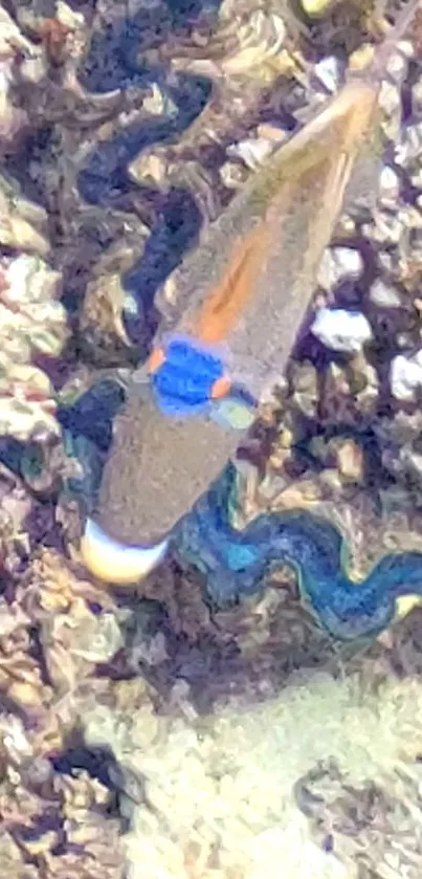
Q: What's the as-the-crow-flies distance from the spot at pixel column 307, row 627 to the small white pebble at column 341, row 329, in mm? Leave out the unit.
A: 98
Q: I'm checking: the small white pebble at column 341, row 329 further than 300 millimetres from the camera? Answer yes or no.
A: Yes
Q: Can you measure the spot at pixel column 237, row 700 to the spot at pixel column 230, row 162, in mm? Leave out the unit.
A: 174
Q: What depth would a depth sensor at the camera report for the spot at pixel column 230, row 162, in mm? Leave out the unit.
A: 720
